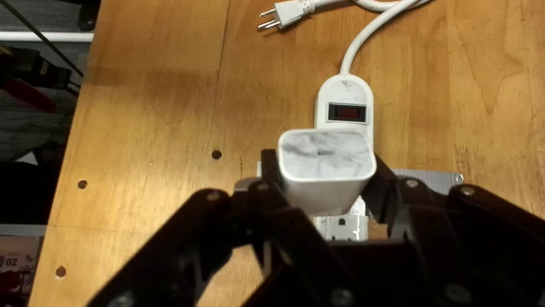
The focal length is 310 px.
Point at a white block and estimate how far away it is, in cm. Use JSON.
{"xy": [325, 155], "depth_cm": 14.2}
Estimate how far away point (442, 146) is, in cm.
29.5
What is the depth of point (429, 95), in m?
0.31
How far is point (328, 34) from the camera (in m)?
0.33
